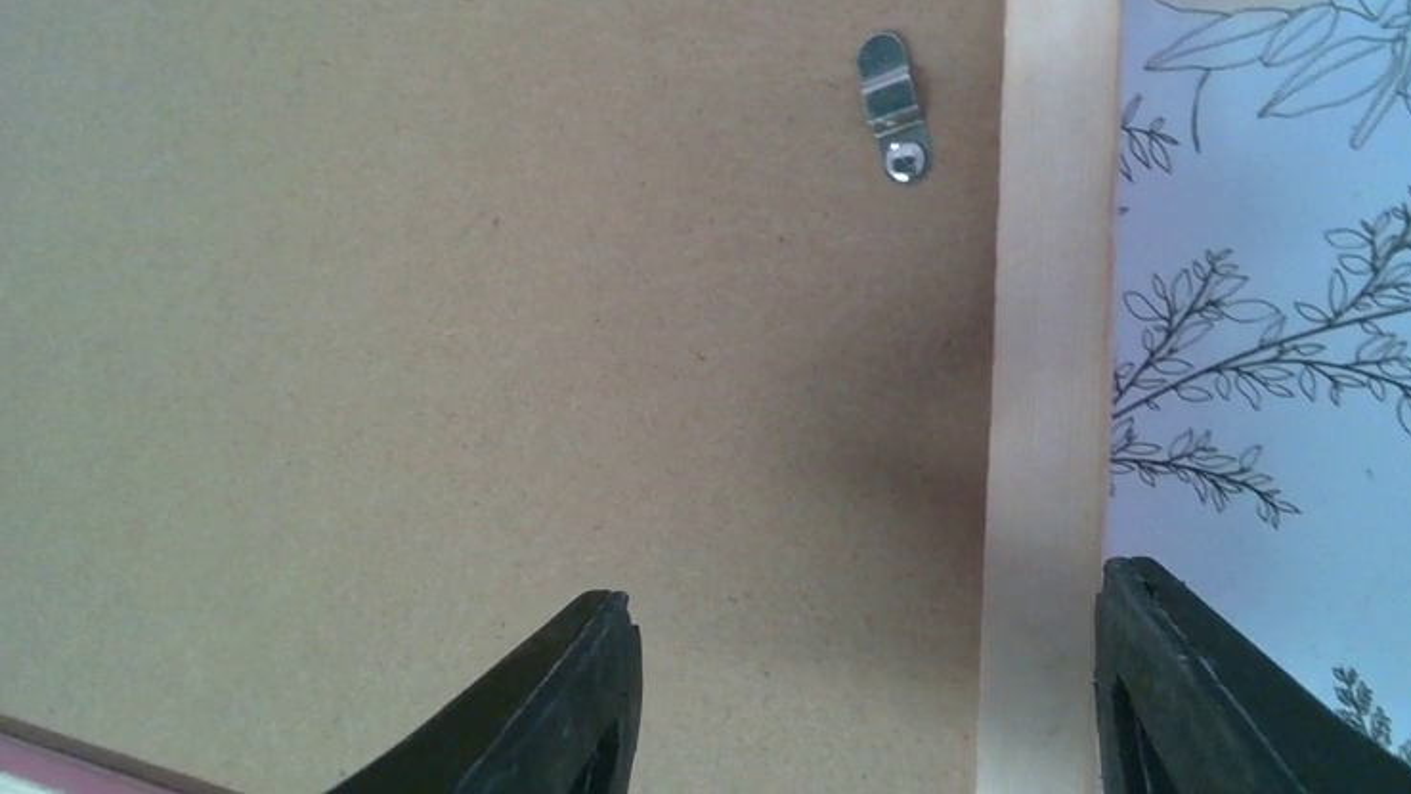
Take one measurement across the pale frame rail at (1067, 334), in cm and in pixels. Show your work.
Physical size ≈ 1.5 cm
Endpoints: (995, 333), (1112, 336)
Size in pixels = √((1112 − 995)² + (336 − 333)²) = 117 px
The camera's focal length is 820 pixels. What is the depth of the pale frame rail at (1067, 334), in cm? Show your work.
Distance from the camera = focal length × physical size ÷ size in pixels = 820 × 1.5 ÷ 117 = 10.5 cm
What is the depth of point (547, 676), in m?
0.068
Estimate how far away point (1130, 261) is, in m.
0.121
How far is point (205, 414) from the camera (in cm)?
18.7
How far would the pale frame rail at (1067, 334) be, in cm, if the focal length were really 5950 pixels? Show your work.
Distance from the camera = focal length × physical size ÷ size in pixels = 5950 × 1.5 ÷ 117 = 76.3 cm
